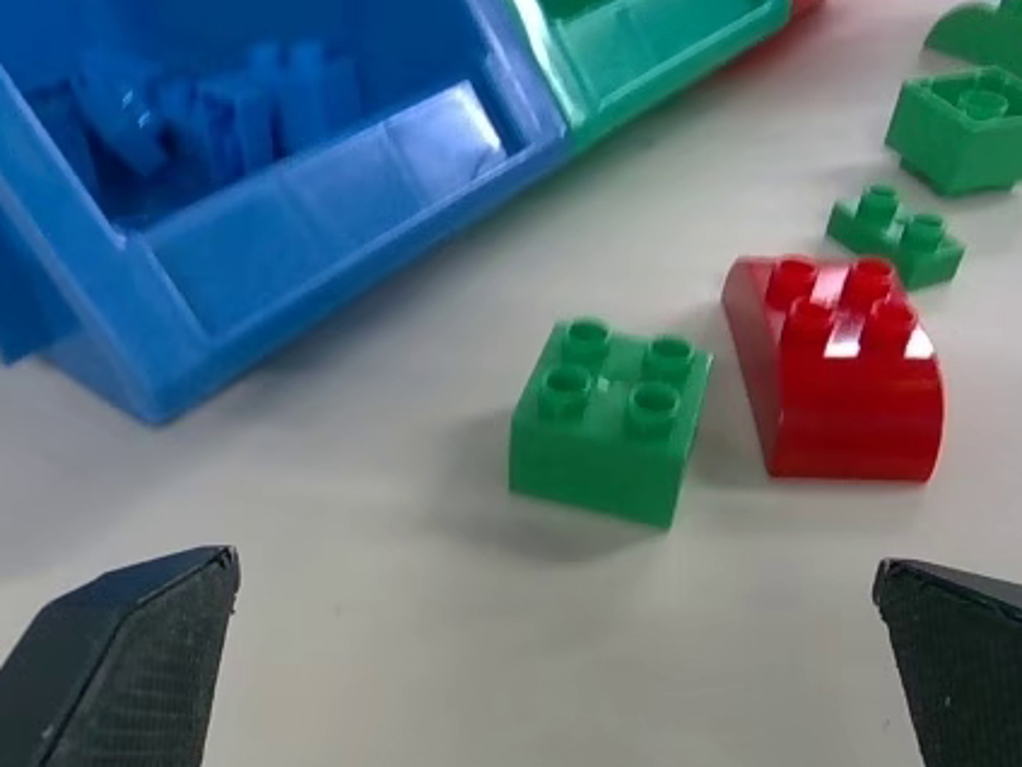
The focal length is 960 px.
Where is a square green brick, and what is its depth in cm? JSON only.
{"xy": [613, 418], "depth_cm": 16.6}
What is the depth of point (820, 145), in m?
0.280
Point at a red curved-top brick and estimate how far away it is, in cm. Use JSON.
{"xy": [837, 367], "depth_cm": 17.6}
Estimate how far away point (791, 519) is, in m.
0.173
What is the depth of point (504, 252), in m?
0.236
